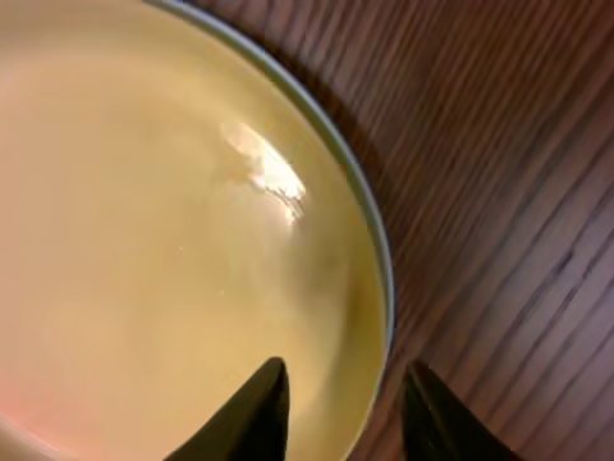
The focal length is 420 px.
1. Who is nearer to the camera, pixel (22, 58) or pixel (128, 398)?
pixel (22, 58)
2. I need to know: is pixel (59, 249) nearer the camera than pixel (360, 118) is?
No.
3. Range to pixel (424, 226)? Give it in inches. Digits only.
5.3
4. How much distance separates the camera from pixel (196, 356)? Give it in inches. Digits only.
6.3
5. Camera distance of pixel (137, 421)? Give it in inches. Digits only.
6.9
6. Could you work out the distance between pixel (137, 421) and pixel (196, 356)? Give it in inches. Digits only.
1.7
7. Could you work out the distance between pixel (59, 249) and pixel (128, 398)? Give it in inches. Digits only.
2.5
